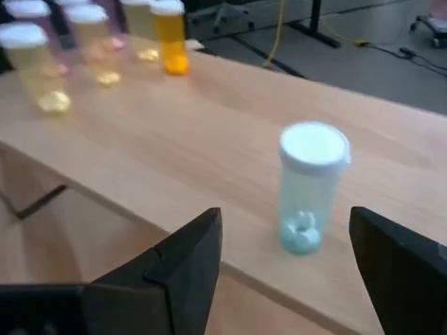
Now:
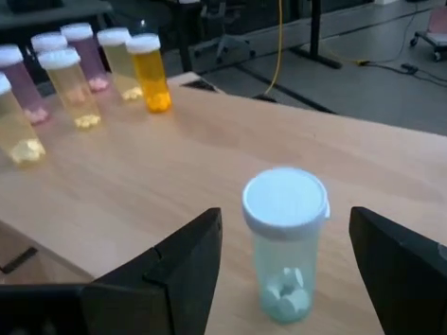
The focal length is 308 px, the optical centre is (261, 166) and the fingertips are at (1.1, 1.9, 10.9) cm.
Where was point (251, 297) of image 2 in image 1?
[270, 233]
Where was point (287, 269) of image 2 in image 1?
[302, 212]
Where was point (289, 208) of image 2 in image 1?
[317, 151]
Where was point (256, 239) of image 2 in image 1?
[286, 176]
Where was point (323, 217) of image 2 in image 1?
[345, 161]
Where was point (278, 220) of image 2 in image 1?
[308, 158]
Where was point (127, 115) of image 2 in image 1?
[144, 76]
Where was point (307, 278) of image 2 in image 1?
[319, 220]
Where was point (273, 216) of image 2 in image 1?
[304, 154]
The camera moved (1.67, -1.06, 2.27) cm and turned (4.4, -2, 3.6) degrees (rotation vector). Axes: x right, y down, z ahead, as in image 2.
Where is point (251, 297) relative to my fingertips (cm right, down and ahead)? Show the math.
Same point in image 1: (270, 233)
Lens distortion: small
Corrected for the turn = (270, 233) rotated by (-4.4, 2, -3.6) degrees = (286, 257)
Shift in y = 257 - 297 = -40 px
Pixels from centre = 257 - 166 = 91 px
Depth = (focal length · move down - pixels from centre · move ahead) / shift = (308 · (-1.06) - 91 · 2.27) / (-40) = (-326.48 - 206.57) / (-40) = -533.05 / (-40) = 13.3 cm
Right of the camera = (x - centre x) · depth / focal length = (251 - 261) · 13.3 / 308 = -0.4 cm
Down from the camera = (y - centre y) · depth / focal length = (297 - 166) · 13.3 / 308 = 5.7 cm
From the fingertips = (right, down, depth) - fingertips = (-0.4, 5.7, 13.3) - (1.1, 1.9, 10.9) = (-1.5, 3.8, 2.4) cm
If I closed now, would that point be between the fingertips? no
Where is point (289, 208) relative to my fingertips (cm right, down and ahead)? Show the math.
Same point in image 1: (317, 151)
Lens distortion: small
Corrected for the turn = (317, 151) rotated by (-4.4, 2, -3.6) degrees = (328, 171)
Shift in x = 328 - 289 = 39 px
Pixels from centre = 328 - 261 = 67 px
Depth = (focal length · move right - pixels from centre · move ahead) / shift = (308 · 1.67 - 67 · 2.27) / 39 = (514.36 - 152.09) / 39 = 362.27 / 39 = 9.3 cm
Right of the camera = (x - centre x) · depth / focal length = (289 - 261) · 9.3 / 308 = 0.8 cm
Down from the camera = (y - centre y) · depth / focal length = (208 - 166) · 9.3 / 308 = 1.3 cm
From the fingertips = (right, down, depth) - fingertips = (0.8, 1.3, 9.3) - (1.1, 1.9, 10.9) = (-0.3, -0.6, -1.6) cm
If I closed now, would that point be between the fingertips? maybe
